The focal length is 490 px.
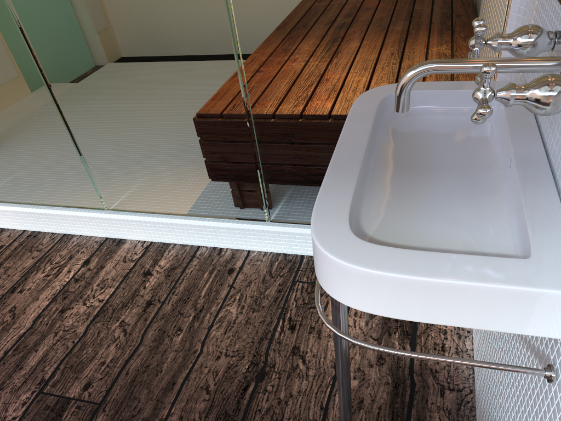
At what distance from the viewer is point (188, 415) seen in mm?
1360

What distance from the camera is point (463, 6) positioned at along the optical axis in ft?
3.79

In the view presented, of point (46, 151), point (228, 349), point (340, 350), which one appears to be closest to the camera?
point (340, 350)

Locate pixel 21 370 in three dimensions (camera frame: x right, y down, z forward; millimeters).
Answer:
(-822, 445, 1541)

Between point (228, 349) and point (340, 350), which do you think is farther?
point (228, 349)

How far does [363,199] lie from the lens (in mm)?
802

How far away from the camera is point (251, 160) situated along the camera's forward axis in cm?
161

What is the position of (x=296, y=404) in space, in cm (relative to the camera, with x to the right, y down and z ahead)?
(4, 49, 135)

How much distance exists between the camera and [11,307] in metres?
1.77

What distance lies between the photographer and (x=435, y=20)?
1190 millimetres

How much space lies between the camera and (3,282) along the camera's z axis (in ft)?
6.21

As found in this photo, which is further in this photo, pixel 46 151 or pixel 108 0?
pixel 46 151

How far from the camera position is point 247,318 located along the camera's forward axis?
5.28 feet

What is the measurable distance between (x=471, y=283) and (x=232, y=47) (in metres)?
1.05

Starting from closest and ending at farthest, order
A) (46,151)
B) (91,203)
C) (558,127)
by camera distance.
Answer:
(558,127) → (46,151) → (91,203)

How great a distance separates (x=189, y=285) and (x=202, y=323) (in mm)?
197

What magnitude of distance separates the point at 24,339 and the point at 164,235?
0.62 metres

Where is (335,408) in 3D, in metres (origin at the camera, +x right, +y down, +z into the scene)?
(0.15, 0.49, 1.33)

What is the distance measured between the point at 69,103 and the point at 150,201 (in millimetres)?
447

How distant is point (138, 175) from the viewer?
5.87 feet

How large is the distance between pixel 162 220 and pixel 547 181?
4.81 ft

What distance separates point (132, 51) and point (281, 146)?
1.74 feet

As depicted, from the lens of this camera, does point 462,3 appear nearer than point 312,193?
Yes
